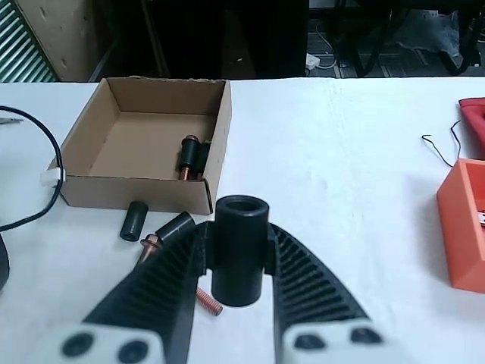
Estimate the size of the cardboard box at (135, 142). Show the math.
Physical span ≈ 15.7 cm
Edges: (65, 138), (225, 148)
Apparent span = √((225 − 65)² + (148 − 138)²) = 160 px
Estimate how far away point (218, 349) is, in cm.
25.5
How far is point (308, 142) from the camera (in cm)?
38.9
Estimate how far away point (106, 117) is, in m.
0.403
